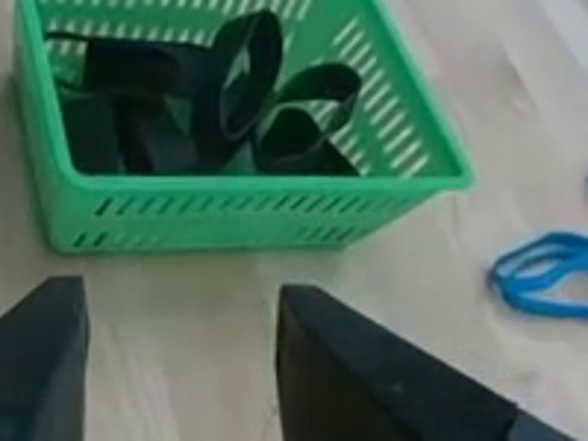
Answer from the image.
[request] At what distance from the camera does the spot at pixel x=227, y=171 appear (m)? Just the number.
[reply] 0.364
[request] The spot at pixel x=295, y=307 is how far from the camera (m)? Just the number.
[reply] 0.102
[request] depth of the spot at pixel x=510, y=174
[m] Just the number.
[reply] 0.455
[request] Say whether the spot at pixel x=395, y=130 is located less than 0.2 m from the camera that shot this. Write 1 for yes and 0 for no.
[reply] 0
[request] How far is the spot at pixel x=119, y=139 from me, looking through this camera (m)? Just the number.
[reply] 0.342
[request] What's the camera depth reading for the spot at pixel x=142, y=98 (m)? Just the number.
[reply] 0.345
[request] How far from the camera would you say the spot at pixel x=271, y=324 is (m)? Just the number.
[reply] 0.345
